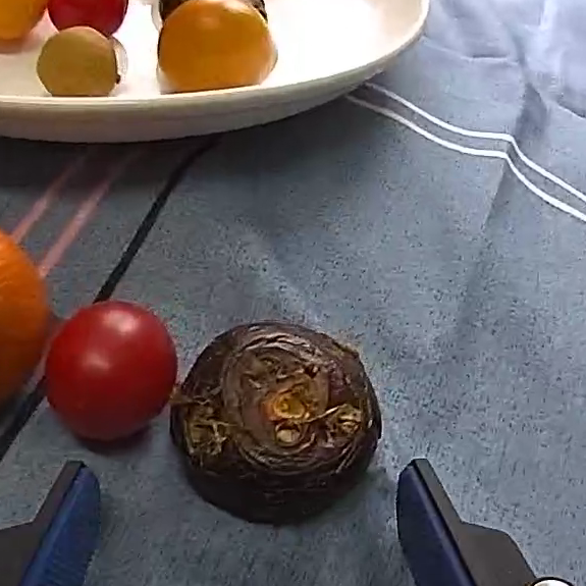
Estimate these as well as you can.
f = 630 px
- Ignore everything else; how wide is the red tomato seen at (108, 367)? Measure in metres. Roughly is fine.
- Roughly 0.03 metres
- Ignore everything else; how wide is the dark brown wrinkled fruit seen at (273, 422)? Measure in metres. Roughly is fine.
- Roughly 0.04 metres
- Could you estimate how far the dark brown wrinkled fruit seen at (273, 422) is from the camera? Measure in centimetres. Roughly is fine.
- Roughly 12 centimetres
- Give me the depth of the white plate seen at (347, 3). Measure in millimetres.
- Roughly 259 millimetres
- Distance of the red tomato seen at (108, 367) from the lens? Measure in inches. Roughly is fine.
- Roughly 5 inches
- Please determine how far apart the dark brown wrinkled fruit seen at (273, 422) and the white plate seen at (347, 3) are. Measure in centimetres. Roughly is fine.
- Roughly 21 centimetres
